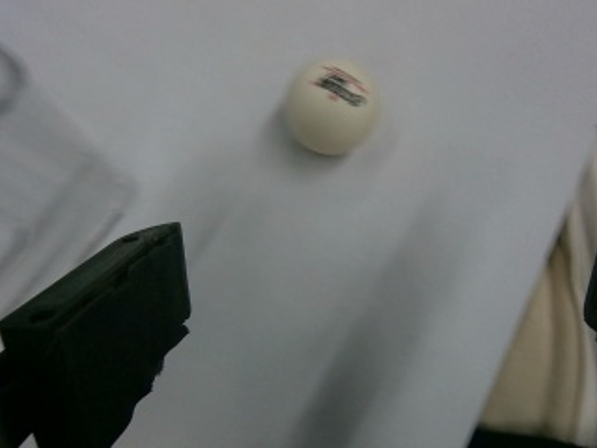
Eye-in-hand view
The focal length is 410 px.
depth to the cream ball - 15.6cm
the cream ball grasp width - 3.9cm
